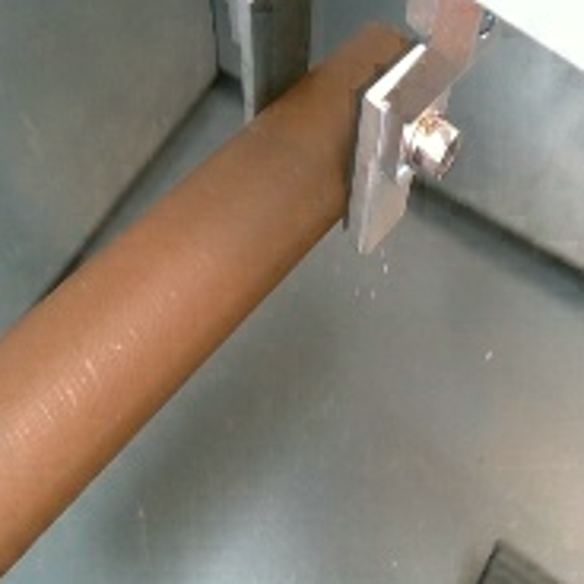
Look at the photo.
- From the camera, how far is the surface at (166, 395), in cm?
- 12.2 centimeters
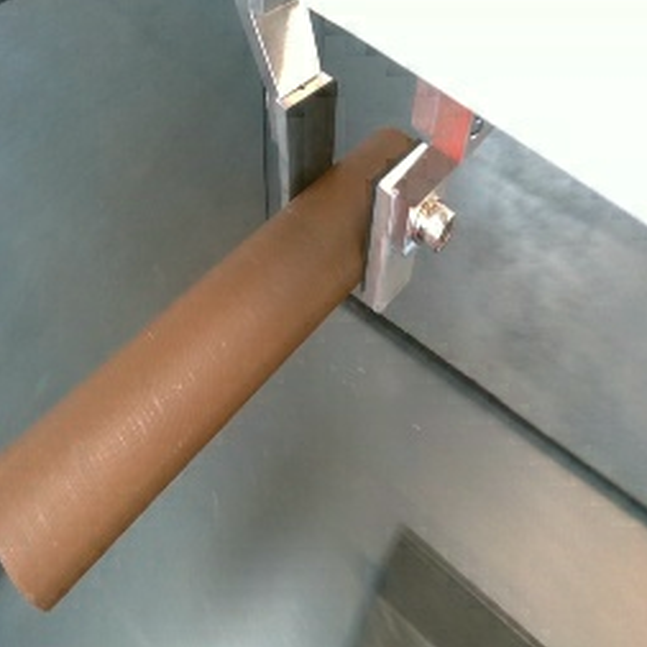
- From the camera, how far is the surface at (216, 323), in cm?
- 11.9 centimeters
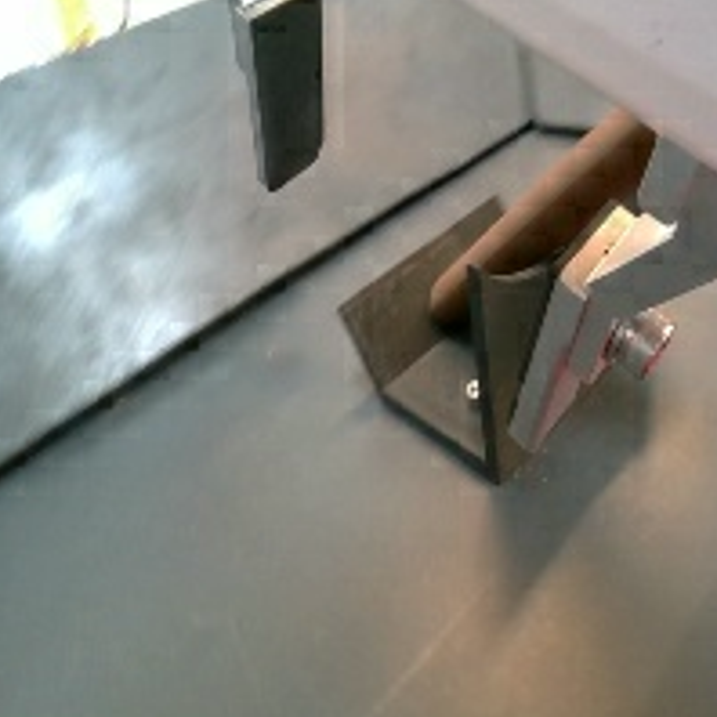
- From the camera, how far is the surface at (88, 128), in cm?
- 40.8 centimeters
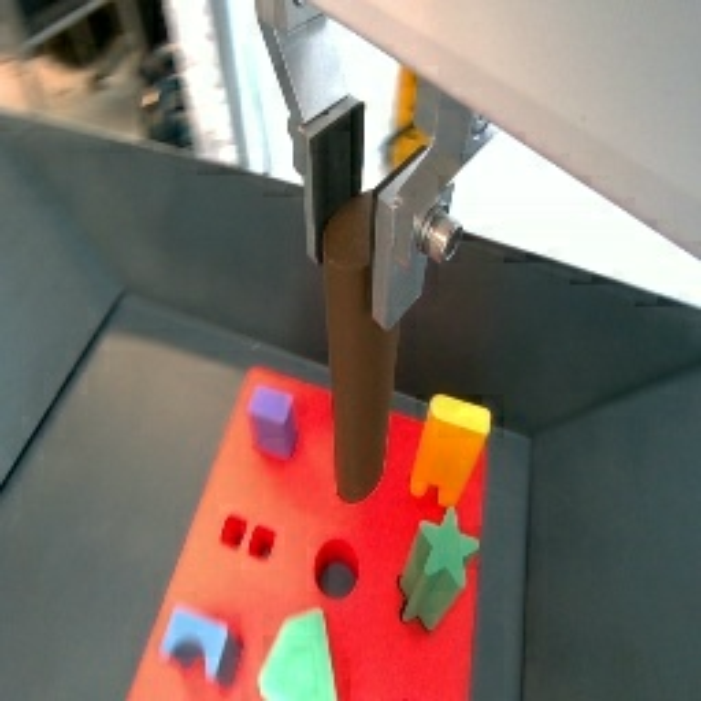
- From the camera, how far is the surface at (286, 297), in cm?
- 45.4 centimeters
